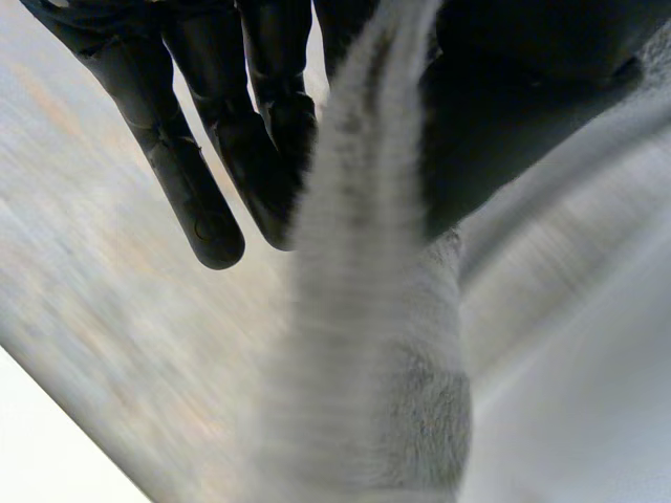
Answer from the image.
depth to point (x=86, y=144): 0.481 metres
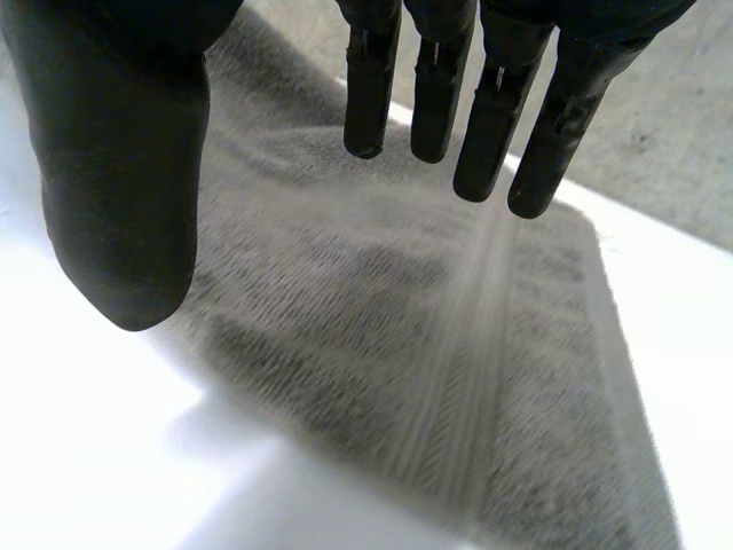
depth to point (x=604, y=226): 0.481 metres
